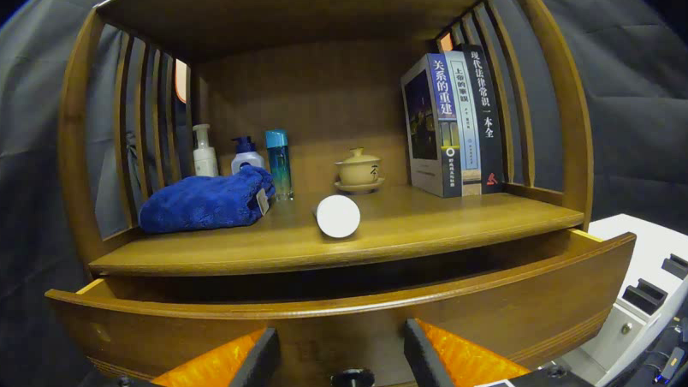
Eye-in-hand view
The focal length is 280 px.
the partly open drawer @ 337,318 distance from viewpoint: 13.8 centimeters.
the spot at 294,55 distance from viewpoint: 54.4 centimeters.
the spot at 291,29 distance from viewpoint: 46.3 centimeters.
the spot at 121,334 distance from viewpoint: 13.4 centimeters.
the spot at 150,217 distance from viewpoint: 31.8 centimeters.
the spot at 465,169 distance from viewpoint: 39.0 centimeters.
